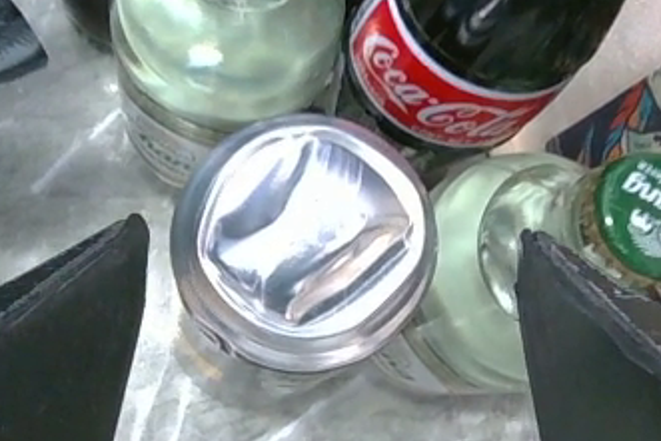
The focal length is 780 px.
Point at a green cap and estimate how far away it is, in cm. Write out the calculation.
Location: (652, 204)
Opposite edges: (654, 156), (654, 280)
Size in the image = 280 - 156 = 124 px
True size ≈ 2.5 cm
Depth = focal length · true size / size in the image = 780 · 2.5 / 124 = 15.7 cm
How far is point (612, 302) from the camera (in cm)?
10.3
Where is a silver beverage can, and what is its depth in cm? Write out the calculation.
Location: (300, 226)
Opposite edges: (173, 266), (434, 245)
Size in the image = √((434 - 173)² + (266 - 245)²) = 262 px
True size ≈ 5.4 cm
Depth = focal length · true size / size in the image = 780 · 5.4 / 262 = 16.1 cm
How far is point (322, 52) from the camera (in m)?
0.212
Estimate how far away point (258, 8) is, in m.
0.191
